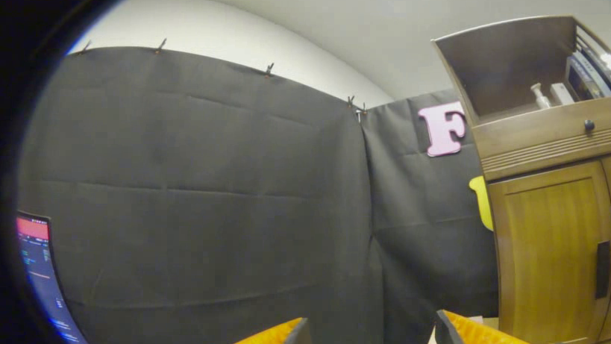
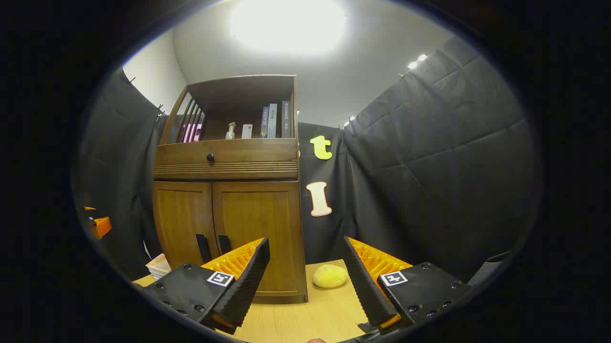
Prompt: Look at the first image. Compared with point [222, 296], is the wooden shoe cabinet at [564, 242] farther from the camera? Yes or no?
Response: No.

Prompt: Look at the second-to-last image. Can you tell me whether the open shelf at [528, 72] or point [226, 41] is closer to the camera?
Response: The open shelf at [528, 72] is closer to the camera.

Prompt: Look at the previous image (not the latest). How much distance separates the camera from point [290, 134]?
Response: 112.2 centimetres, roughly.

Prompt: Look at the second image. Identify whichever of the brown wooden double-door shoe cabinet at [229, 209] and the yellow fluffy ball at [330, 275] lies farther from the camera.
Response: The yellow fluffy ball is the farther one.

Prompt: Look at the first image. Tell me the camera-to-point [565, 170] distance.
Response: About 26.9 centimetres from the camera.

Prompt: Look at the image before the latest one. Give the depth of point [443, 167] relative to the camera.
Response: About 104.9 centimetres.

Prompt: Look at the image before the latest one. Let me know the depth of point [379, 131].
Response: 139.6 centimetres from the camera.

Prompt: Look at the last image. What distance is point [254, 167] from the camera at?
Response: Estimated at 45.6 centimetres.

